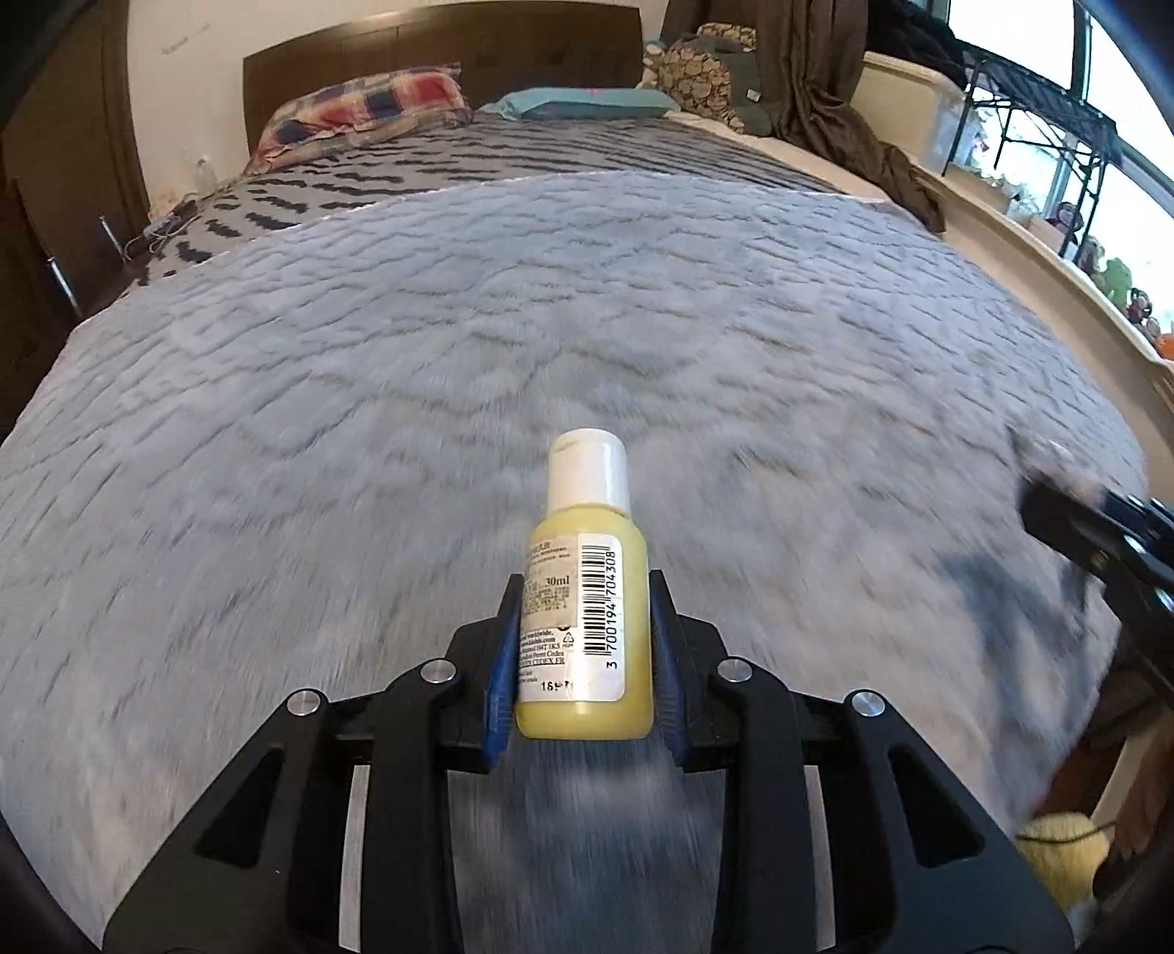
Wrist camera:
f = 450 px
[INFO] the yellow bottle at (585,660) measured width (inches): 1
[INFO] the blanket at (275,472) depth estimate (inches): 7
[INFO] the yellow bottle at (585,660) camera range (inches): 3
